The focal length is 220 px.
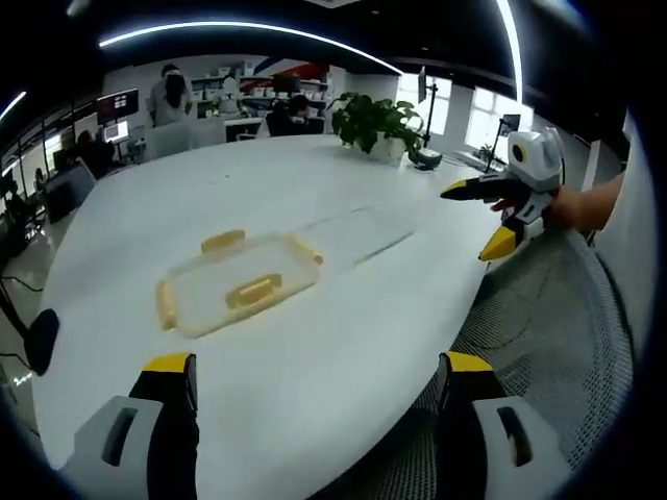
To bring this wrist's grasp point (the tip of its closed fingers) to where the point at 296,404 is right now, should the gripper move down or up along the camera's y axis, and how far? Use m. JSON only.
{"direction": "down", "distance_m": 0.067}

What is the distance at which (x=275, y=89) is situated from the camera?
3.46 metres

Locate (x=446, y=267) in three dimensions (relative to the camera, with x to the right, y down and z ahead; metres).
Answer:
(0.184, 0.022, 0.306)

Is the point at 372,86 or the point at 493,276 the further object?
the point at 372,86

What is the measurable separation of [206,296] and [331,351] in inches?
5.74

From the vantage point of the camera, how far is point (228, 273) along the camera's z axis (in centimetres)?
24.7

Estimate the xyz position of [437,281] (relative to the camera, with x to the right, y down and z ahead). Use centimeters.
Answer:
(15.1, 3.9, 27.6)

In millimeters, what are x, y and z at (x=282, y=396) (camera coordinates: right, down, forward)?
(-35, 113, 146)

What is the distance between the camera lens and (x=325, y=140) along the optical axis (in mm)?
1160

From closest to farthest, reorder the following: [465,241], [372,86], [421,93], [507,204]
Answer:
[507,204], [465,241], [421,93], [372,86]

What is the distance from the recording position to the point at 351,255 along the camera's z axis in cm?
30.3

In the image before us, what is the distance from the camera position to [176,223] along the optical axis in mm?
324

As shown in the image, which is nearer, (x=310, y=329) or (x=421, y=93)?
(x=310, y=329)

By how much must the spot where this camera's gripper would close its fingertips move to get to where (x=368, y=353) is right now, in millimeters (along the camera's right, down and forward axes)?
(40, 42, 62)

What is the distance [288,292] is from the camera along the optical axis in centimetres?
23.6

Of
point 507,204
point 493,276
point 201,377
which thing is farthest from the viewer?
point 493,276

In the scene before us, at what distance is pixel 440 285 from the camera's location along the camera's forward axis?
0.27 meters

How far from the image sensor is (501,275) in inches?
11.02

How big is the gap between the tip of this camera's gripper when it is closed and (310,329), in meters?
0.08

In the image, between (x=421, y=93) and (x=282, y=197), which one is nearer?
(x=282, y=197)

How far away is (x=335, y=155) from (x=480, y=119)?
197.62 inches

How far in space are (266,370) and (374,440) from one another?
0.11m

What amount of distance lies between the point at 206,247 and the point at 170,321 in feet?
0.33

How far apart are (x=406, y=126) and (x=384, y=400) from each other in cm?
89.7

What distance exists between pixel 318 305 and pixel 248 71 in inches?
207.14

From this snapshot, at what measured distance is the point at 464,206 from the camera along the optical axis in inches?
21.77

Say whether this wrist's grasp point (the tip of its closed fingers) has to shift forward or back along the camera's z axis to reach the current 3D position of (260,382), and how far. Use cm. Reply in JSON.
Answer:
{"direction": "forward", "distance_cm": 2.8}
